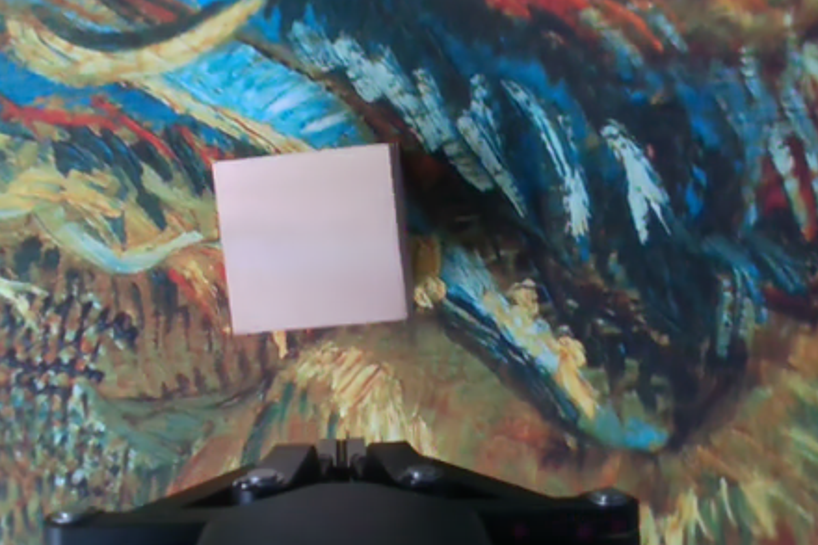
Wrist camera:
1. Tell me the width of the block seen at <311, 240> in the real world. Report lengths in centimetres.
About 6.1 centimetres, judging by the image.
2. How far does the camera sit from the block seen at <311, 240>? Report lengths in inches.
Approximately 10.8 inches.
